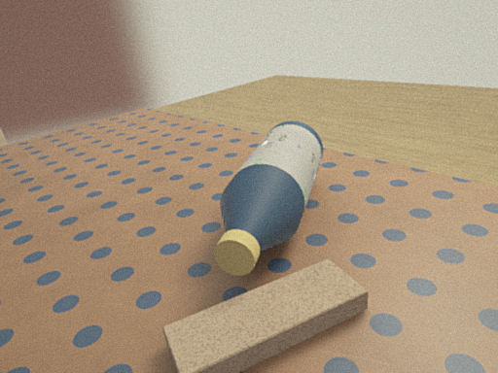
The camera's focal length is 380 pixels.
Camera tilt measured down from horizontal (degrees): 25
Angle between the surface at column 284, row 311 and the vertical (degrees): 90
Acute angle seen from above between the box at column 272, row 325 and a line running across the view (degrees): 26
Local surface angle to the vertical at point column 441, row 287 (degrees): 90
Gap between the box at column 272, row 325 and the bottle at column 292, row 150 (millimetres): 12
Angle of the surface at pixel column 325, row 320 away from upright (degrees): 0
